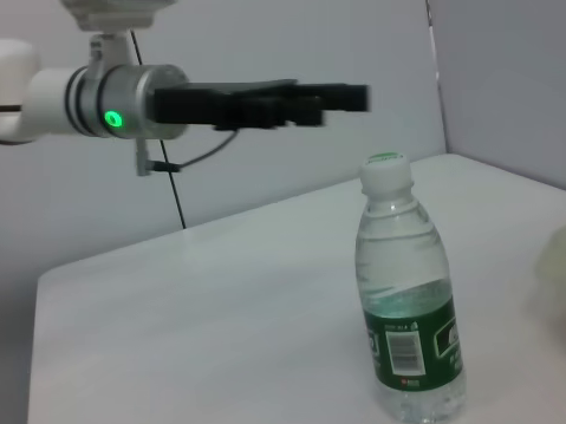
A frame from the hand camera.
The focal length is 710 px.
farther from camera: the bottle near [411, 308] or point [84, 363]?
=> The farther one is point [84, 363].
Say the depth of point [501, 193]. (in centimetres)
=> The camera is 85.0 centimetres from point [501, 193].
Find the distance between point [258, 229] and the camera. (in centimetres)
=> Around 90.1 centimetres.
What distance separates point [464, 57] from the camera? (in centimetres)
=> Depth: 93.6 centimetres.
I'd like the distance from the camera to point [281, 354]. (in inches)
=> Estimated at 23.6 inches.
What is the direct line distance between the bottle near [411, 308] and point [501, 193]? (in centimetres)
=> roughly 45.0 centimetres
